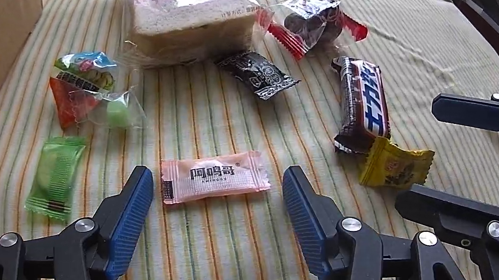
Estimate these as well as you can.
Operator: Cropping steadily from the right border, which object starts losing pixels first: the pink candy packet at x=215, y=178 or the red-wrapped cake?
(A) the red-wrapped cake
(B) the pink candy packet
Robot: (A)
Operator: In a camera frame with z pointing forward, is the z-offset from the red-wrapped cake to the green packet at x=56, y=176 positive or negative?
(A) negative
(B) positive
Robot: (A)
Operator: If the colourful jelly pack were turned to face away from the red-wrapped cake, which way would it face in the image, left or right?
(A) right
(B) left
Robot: (B)
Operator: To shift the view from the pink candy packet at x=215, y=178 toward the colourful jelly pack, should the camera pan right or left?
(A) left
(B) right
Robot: (A)
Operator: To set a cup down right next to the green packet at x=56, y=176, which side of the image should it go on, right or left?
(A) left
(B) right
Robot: (A)
